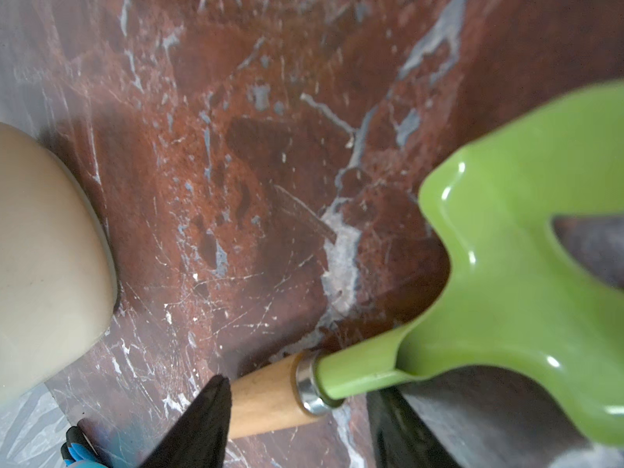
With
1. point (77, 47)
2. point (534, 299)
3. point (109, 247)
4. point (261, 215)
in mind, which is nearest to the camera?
point (534, 299)

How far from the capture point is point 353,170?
0.08m

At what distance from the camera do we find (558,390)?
6.7cm

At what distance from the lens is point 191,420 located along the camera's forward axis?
0.226ft

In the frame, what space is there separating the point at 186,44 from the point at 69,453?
0.77 m

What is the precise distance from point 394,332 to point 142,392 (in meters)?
0.27

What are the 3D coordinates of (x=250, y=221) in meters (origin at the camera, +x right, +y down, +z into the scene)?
(-0.025, -0.005, 0.106)

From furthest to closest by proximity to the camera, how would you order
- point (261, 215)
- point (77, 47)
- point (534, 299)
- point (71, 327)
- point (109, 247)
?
1. point (109, 247)
2. point (71, 327)
3. point (77, 47)
4. point (261, 215)
5. point (534, 299)

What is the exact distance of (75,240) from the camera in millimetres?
148

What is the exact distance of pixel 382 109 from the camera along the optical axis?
7.1cm

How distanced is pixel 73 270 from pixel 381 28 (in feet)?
0.62

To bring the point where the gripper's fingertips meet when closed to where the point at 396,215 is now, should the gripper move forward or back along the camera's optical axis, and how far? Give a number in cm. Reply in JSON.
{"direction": "back", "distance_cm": 1.7}

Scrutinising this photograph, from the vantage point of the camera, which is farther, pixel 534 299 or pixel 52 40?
pixel 52 40

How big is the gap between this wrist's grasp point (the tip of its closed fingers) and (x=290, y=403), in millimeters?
9

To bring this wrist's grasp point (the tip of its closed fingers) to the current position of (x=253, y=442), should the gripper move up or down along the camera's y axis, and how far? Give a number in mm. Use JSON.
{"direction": "down", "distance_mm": 71}

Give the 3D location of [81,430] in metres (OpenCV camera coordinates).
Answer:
(-0.469, 0.373, 0.505)

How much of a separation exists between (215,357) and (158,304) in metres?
0.05

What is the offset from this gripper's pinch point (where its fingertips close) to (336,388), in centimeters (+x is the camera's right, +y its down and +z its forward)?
(1.3, -0.1, -0.3)

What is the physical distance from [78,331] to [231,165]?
0.515ft

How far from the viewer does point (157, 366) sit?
0.664 feet

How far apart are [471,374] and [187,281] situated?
0.436 ft

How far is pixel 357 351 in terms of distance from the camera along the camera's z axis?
9.1cm

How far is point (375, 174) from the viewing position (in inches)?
3.03

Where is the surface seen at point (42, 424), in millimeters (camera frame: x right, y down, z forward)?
(-641, 423, 584)

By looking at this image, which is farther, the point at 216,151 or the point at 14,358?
the point at 14,358

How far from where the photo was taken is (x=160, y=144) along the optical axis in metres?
0.12

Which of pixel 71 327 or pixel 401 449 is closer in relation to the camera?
pixel 401 449
